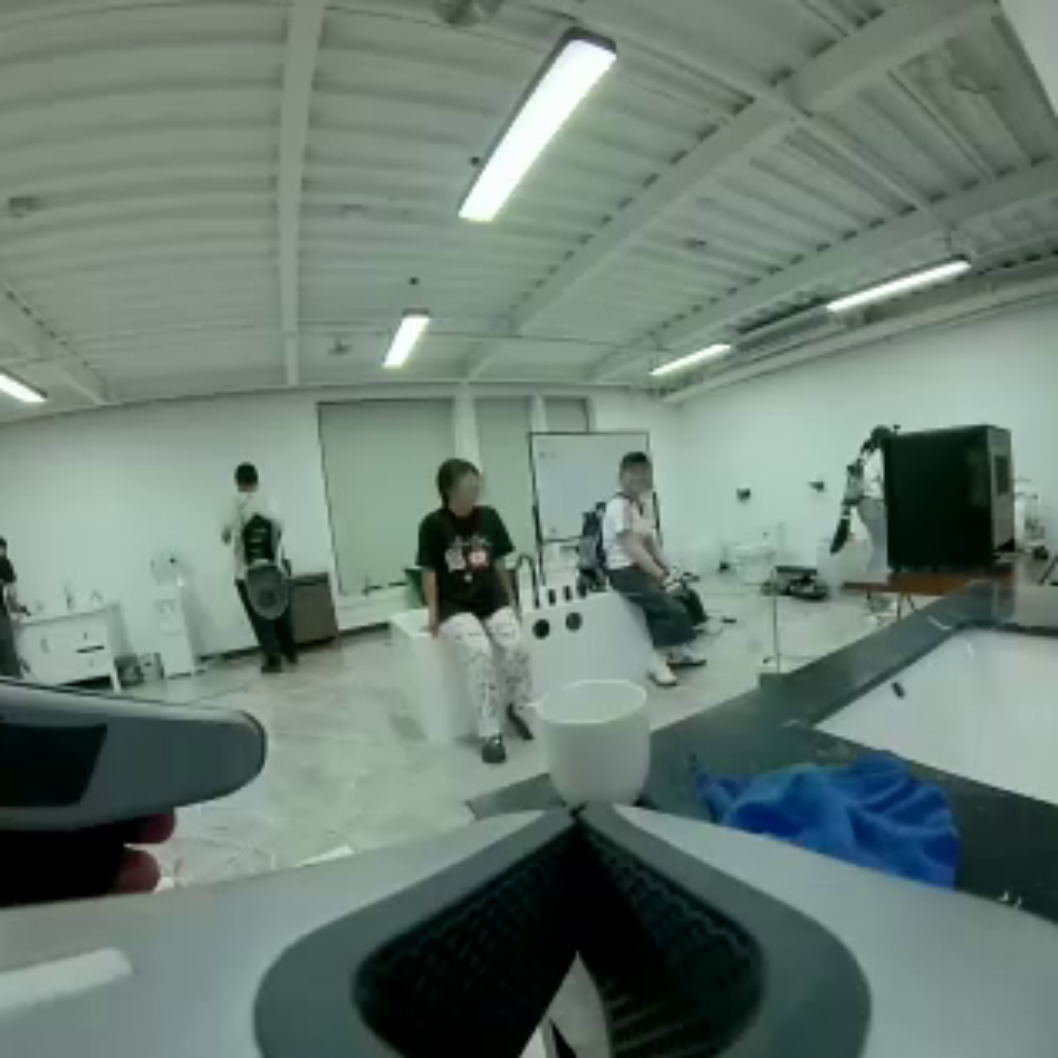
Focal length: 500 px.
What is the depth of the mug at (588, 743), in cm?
34.1
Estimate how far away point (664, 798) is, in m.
0.366
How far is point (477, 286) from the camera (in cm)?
363.8
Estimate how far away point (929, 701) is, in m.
0.570
